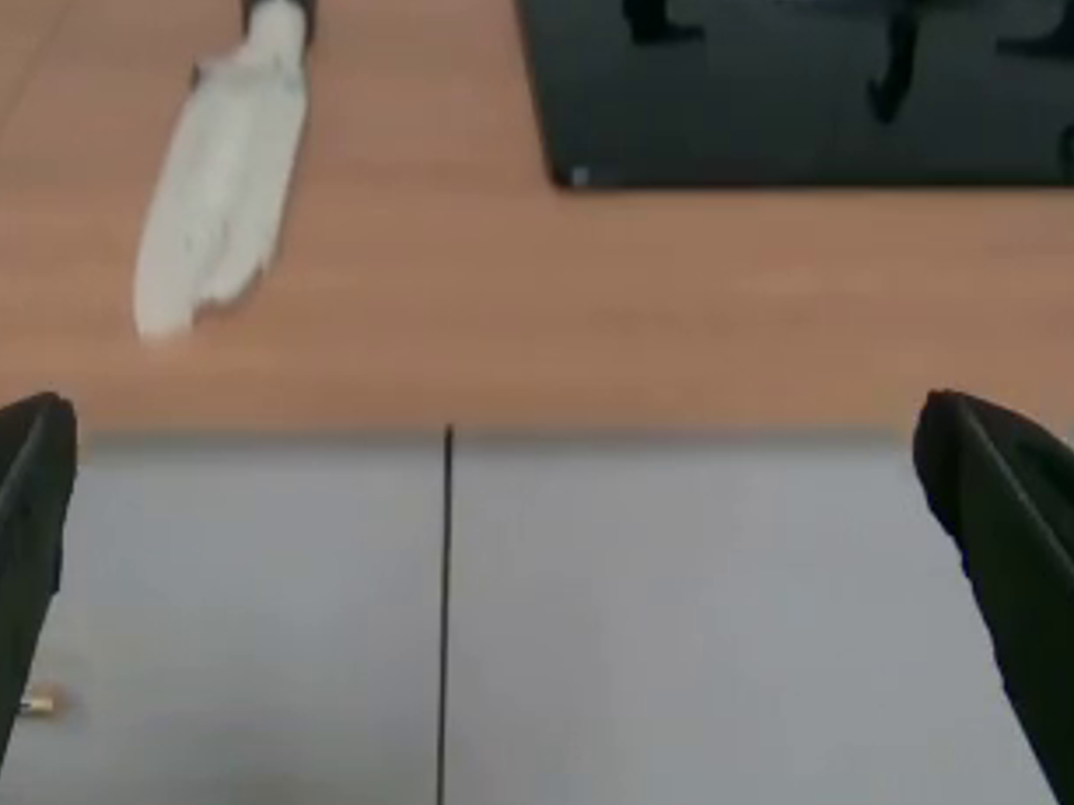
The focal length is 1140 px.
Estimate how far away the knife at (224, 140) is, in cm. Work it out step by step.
Physical size ≈ 3.5 cm
Edge pixels: (176, 128), (295, 158)
Apparent size = √((295 − 176)² + (158 − 128)²) = 123 px
Distance = focal length × physical size / apparent size = 1140 × 3.5 / 123 = 32.4 cm
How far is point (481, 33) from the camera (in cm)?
40.2
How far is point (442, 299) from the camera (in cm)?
31.2
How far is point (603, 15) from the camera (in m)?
0.41
